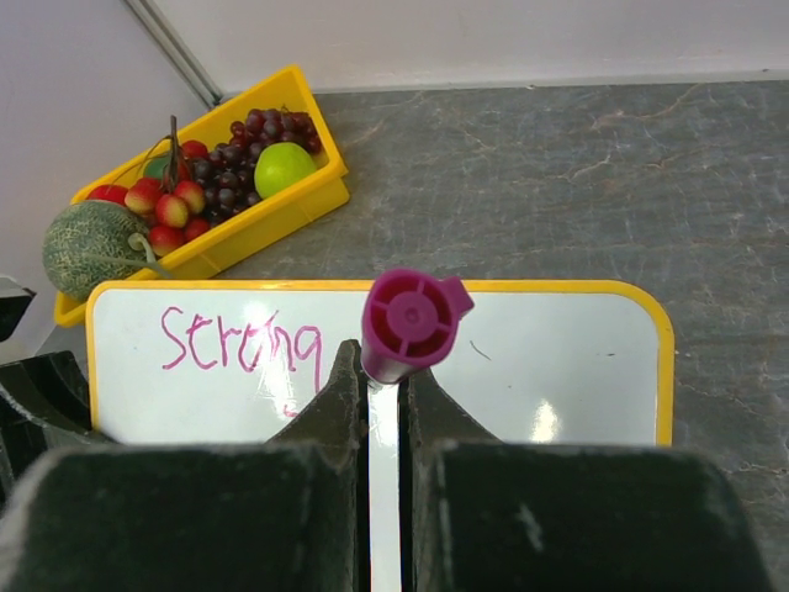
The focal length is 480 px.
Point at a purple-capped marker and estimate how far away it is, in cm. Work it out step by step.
Location: (412, 315)
Endpoints: (362, 320), (455, 337)
Size in the image = √((455 − 362)² + (337 − 320)²) = 95 px
Real size ≈ 1.4 cm
Depth = focal length × real size ÷ size in the image = 480 × 1.4 ÷ 95 = 7.1 cm
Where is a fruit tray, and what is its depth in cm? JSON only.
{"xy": [318, 194], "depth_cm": 52.4}
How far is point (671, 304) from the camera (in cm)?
36.6
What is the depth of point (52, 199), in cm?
67.9
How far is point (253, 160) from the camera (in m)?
0.588
